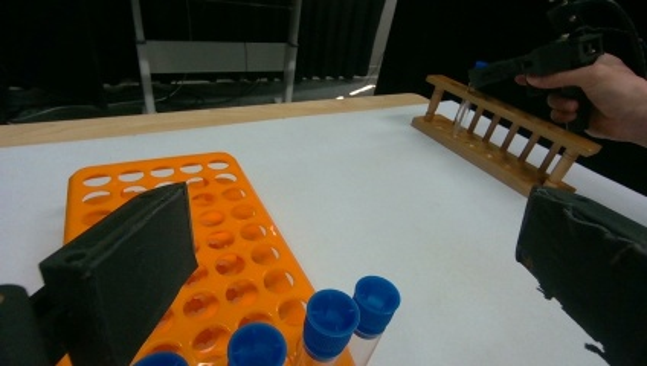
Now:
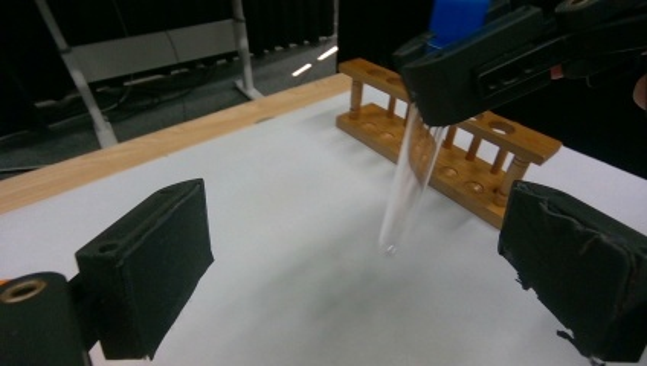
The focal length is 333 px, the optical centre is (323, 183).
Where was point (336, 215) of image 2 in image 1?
[421, 178]
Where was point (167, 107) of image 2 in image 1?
[209, 109]
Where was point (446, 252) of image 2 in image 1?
[506, 213]
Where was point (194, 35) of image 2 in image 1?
[251, 51]
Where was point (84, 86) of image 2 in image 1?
[147, 74]
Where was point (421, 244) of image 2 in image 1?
[488, 206]
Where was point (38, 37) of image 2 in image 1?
[114, 28]
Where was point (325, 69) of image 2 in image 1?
hidden
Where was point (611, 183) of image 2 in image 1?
[629, 198]
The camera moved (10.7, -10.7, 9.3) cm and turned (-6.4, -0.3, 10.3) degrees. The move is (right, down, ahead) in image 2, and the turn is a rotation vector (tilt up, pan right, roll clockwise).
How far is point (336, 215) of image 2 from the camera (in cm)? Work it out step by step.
Match in image 1: (421, 178)
Lens distortion: small
Corrected for the turn = (421, 178) rotated by (6.4, 0.3, -10.3) degrees = (418, 123)
Shift in y = 123 − 215 = -92 px
Pixels from centre = 123 − 183 = -60 px
Depth = (focal length × move down − pixels from centre × move ahead) ÷ shift = (333 × (-10.7) − (-60) × 9.3) ÷ (-92) = (-3563.1 − (-558)) ÷ (-92) = -3005.1 ÷ (-92) = 32.7 cm
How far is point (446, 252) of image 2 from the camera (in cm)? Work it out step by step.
Match in image 1: (506, 213)
Lens distortion: small
Corrected for the turn = (506, 213) rotated by (6.4, 0.3, -10.3) degrees = (508, 142)
Shift in y = 142 − 252 = -110 px
Pixels from centre = 142 − 183 = -41 px
Depth = (focal length × move down − pixels from centre × move ahead) ÷ shift = (333 × (-10.7) − (-41) × 9.3) ÷ (-110) = (-3563.1 − (-381.3)) ÷ (-110) = -3181.8 ÷ (-110) = 28.9 cm
